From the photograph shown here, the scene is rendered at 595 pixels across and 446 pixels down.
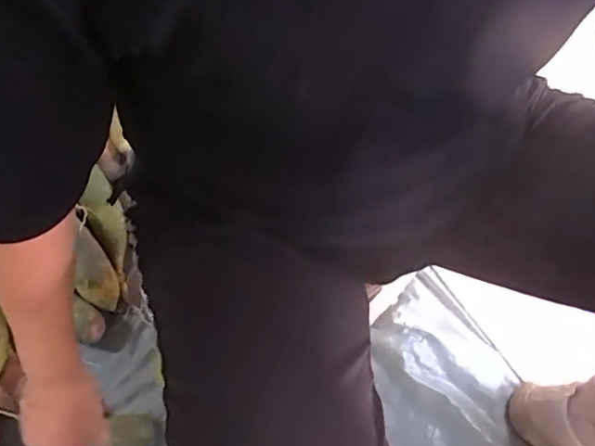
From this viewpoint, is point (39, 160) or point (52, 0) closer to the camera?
point (52, 0)

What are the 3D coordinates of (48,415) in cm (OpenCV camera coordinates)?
(-21.6, 16.8, 43.7)

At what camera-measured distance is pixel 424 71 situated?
27.1 centimetres

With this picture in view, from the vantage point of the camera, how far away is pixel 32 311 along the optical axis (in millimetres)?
392

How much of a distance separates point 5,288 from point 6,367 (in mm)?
290

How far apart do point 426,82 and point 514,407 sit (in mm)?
557

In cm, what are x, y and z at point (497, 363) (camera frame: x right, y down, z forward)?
(26.0, 18.6, 72.7)

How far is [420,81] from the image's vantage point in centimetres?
27.4

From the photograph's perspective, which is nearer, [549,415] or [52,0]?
[52,0]

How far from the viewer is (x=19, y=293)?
384 mm

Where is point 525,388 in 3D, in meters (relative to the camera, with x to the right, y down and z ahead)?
(0.282, 0.207, 0.696)

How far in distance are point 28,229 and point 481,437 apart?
22.83 inches

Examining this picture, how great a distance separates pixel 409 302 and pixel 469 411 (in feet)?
0.510

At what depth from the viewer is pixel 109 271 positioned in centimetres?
69.7

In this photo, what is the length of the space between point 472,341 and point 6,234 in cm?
60.7

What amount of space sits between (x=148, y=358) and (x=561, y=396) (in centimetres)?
50.2

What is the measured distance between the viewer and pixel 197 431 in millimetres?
286

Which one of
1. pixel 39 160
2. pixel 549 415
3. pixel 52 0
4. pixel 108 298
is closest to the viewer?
pixel 52 0

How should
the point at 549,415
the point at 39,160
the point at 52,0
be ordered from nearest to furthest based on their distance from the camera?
the point at 52,0 < the point at 39,160 < the point at 549,415

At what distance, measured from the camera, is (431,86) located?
0.273m

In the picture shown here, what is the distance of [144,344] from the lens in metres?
0.699

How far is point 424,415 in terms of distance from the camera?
2.242ft
